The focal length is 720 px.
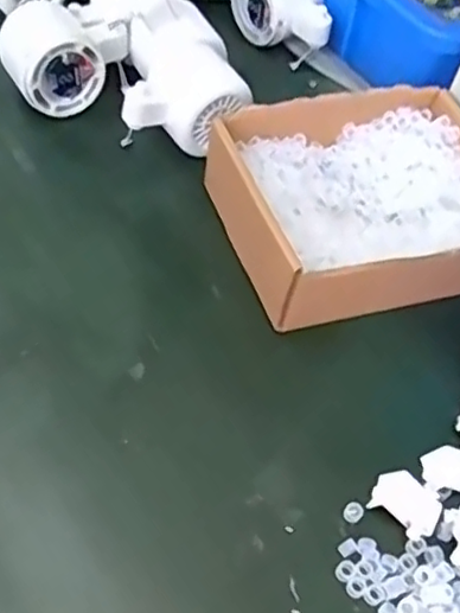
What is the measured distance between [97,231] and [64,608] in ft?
0.786

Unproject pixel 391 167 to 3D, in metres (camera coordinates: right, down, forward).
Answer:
(0.107, -0.091, 0.489)

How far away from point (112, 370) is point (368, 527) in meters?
0.157

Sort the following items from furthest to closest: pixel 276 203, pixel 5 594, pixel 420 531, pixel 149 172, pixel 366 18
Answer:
pixel 366 18
pixel 149 172
pixel 276 203
pixel 420 531
pixel 5 594

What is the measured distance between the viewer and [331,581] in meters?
0.326

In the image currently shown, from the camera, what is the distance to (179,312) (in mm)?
420

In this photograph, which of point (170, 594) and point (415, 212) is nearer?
point (170, 594)

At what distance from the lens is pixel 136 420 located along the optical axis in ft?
1.203

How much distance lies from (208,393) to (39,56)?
0.251 meters

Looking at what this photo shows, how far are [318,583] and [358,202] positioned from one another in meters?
0.256

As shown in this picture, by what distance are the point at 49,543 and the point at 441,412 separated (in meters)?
0.219

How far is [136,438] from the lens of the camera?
36.0 centimetres

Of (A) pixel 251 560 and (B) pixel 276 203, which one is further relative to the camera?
(B) pixel 276 203

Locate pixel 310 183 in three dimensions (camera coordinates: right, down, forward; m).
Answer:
(0.052, -0.079, 0.477)

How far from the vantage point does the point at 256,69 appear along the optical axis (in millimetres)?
612

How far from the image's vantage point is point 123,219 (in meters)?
0.478

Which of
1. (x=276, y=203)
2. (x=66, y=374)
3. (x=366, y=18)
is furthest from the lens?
(x=366, y=18)

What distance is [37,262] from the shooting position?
43.0 cm

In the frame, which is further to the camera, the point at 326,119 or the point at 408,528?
the point at 326,119

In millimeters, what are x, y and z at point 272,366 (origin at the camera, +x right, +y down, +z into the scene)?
(24, 34, 402)

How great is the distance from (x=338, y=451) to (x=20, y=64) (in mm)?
319

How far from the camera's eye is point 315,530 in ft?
1.119

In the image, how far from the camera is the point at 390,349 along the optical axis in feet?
1.388
